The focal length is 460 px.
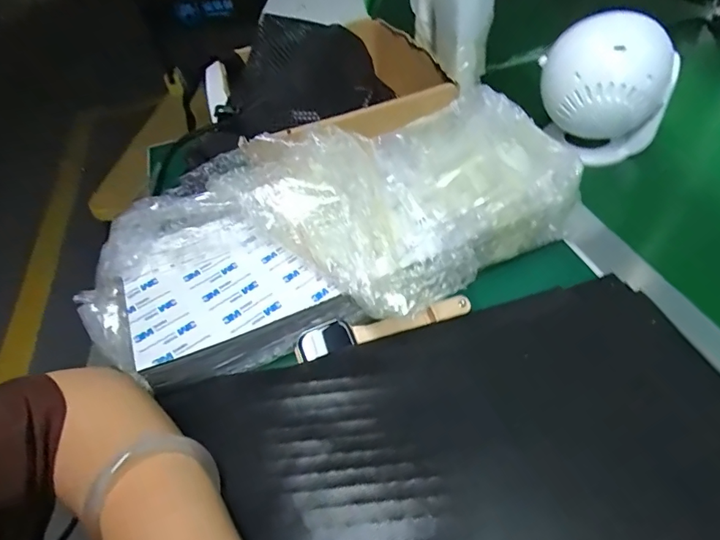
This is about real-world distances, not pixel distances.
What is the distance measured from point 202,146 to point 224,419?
219 millimetres

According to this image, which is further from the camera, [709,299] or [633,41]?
[709,299]

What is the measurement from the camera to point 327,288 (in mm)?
324

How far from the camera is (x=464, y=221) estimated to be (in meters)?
0.32

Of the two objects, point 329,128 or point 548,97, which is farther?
point 548,97

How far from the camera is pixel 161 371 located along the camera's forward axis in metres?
0.29

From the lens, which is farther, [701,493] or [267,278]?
[267,278]

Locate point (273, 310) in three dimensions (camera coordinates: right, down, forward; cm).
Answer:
(-6.0, 2.8, 31.6)

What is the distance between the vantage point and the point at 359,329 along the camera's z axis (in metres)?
0.33

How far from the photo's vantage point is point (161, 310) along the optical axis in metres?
0.32

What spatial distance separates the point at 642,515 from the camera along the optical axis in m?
0.24

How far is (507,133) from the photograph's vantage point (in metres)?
0.36

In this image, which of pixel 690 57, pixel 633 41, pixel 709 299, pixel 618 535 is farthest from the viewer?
pixel 709 299

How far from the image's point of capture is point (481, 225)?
0.32 m

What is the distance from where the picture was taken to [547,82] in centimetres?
44.3

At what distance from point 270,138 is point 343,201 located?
8.3 centimetres

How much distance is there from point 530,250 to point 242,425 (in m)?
0.26

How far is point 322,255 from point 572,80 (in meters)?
0.28

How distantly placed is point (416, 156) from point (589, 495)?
0.27 metres

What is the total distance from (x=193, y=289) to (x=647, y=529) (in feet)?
1.01

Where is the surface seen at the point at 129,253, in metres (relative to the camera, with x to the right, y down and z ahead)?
(-0.171, -0.013, 0.341)

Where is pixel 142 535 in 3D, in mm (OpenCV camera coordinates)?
(-98, 120, 206)

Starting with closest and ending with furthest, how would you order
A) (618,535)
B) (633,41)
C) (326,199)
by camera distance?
1. (618,535)
2. (326,199)
3. (633,41)
